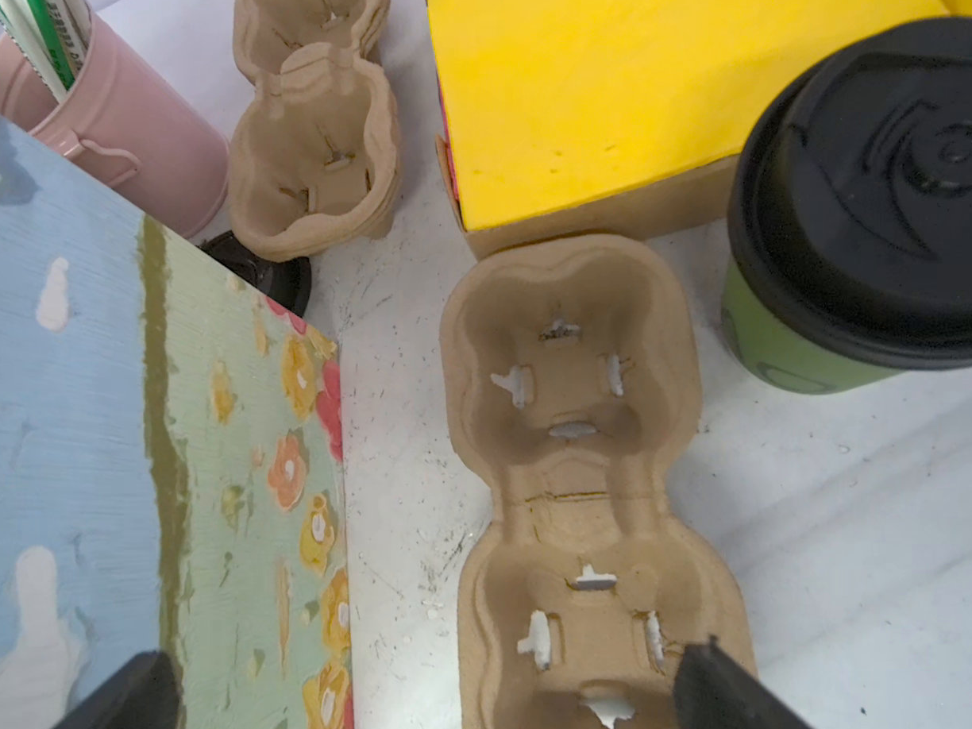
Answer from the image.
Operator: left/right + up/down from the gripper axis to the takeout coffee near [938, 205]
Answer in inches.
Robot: 5.0 in to the right; 2.5 in up
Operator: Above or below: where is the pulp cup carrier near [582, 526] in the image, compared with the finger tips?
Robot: above
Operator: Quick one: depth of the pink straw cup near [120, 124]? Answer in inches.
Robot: 12.0 in
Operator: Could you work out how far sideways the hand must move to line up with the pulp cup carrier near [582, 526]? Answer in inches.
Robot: 2.6 in to the right
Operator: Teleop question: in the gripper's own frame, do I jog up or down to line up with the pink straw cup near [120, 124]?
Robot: up
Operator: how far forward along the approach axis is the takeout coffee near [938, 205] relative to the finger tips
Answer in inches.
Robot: 2.7 in
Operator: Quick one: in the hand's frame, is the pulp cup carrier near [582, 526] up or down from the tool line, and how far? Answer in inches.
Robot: 2.4 in down
